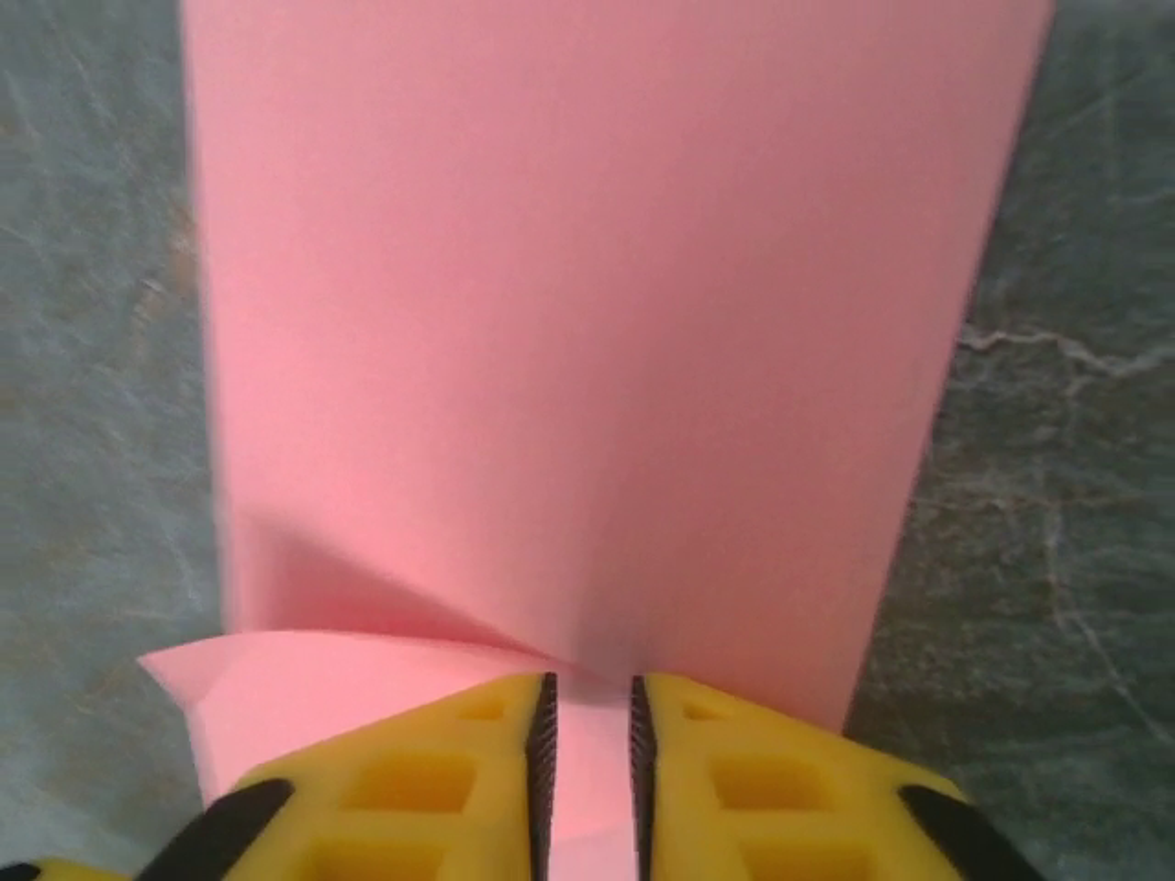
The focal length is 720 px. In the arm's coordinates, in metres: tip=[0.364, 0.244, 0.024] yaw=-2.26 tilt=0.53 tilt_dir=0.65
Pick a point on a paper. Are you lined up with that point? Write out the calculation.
Paper: at (588, 331)
Spot straight below the gripper: (609, 690)
Error right in the picture ≈ -0.003 m
Error up in the picture ≈ 0.048 m
Picture right, in the arm's axes = (cos(yaw), sin(yaw)) = (cos(-2.26), sin(-2.26)) = (-0.636, -0.772)
Picture up, in the arm's axes = (-sin(yaw), cos(yaw)) = (0.772, -0.636)
Move = error right × picture right + error up × picture up = -0.003 × (-0.636, -0.772) + 0.048 × (0.772, -0.636) = (0.039, -0.028) m
Goal = tip + move = (0.364, 0.244) + (0.039, -0.028) = (0.403, 0.216) m
Length of the move = √(0.039² + (-0.028)²) = 0.048 m
Lined up (within 0.02 m)? 0.048 ≥ 0.02, so no
